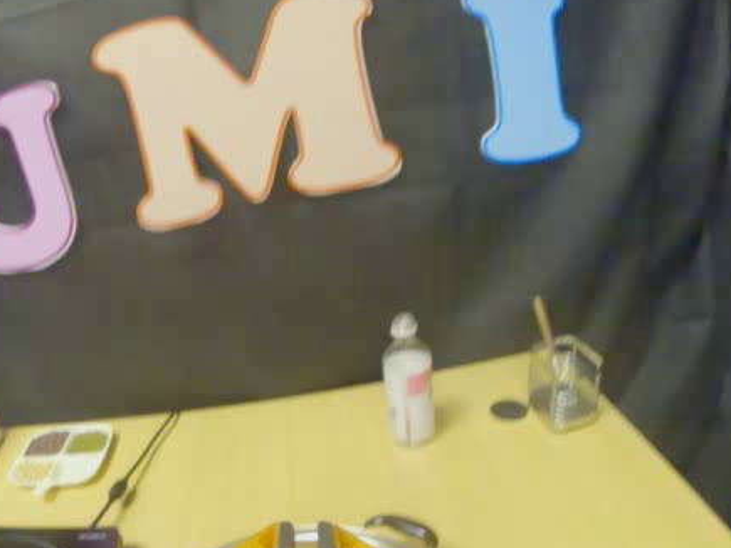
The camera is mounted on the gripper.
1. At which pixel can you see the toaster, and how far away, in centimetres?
can't see any toaster
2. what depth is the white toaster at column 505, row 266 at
no white toaster in this image
3. Say whether the spot at column 407, row 426 is located less than 40cm from the camera that shot this.
nope
4. I want to know how far the counter at column 585, row 538 is from the camera.
about 46.5cm
